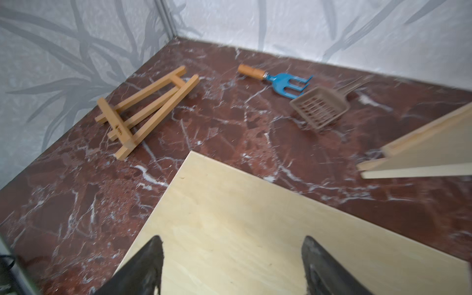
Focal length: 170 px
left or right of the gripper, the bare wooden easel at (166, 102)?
left

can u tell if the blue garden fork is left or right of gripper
Pretty sure it's right.

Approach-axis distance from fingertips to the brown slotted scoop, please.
Roughly 32.5 cm ahead of the tips.

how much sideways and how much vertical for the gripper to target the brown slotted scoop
Move 20.9 cm to the right and 0.1 cm up to align with the brown slotted scoop.

